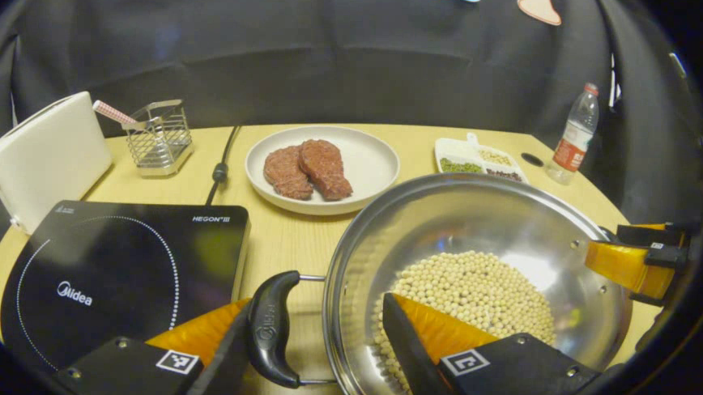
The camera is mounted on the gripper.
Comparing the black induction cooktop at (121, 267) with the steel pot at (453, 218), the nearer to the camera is the black induction cooktop.
